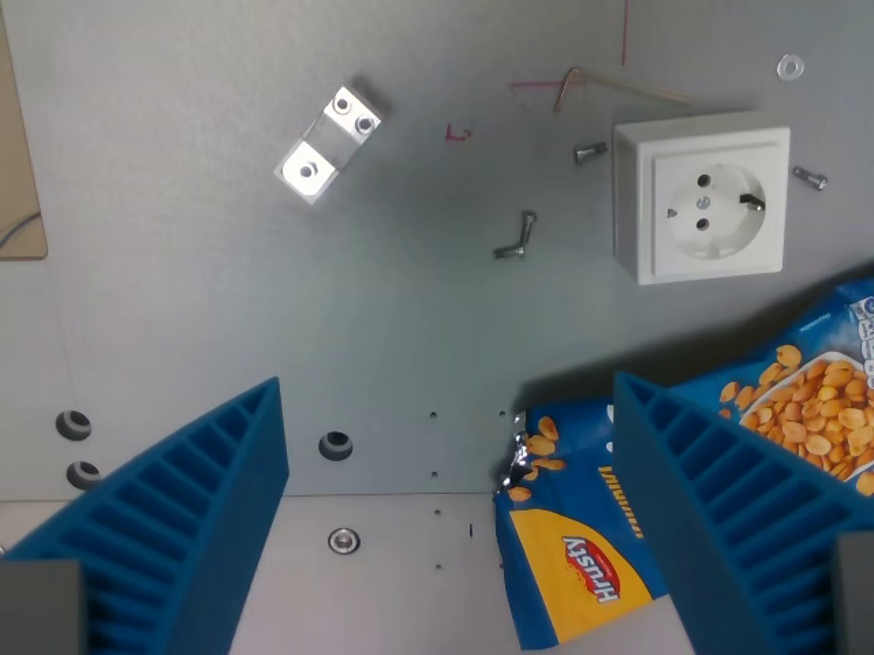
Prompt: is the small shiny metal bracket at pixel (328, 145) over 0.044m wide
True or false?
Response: False

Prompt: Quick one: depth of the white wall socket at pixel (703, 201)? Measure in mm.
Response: Close to 367mm.

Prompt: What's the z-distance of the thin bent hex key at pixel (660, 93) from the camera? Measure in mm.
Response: The thin bent hex key at pixel (660, 93) sits about 390mm away.

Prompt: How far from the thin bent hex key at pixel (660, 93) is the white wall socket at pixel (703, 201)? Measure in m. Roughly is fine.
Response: Best guess: 0.06m.

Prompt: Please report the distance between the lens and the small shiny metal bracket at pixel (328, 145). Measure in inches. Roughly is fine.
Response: I'd estimate 15in.

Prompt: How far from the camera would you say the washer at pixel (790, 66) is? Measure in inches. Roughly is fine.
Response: Around 15in.

